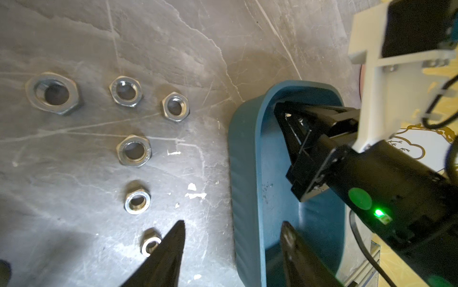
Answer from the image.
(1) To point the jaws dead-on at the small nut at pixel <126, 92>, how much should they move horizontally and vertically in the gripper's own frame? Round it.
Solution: The gripper should go 9 cm left and 6 cm up.
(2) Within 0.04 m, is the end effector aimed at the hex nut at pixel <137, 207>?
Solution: nope
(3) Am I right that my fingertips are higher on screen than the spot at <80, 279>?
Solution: Yep.
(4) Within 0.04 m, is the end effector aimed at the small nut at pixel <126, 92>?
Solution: nope
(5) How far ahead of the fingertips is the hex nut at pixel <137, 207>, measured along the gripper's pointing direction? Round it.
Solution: 4 cm in the pointing direction.
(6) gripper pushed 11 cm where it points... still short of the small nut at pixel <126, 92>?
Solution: nope
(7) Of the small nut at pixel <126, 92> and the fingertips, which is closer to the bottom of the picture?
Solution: The fingertips are closer to the bottom edge than the small nut at pixel <126, 92>.
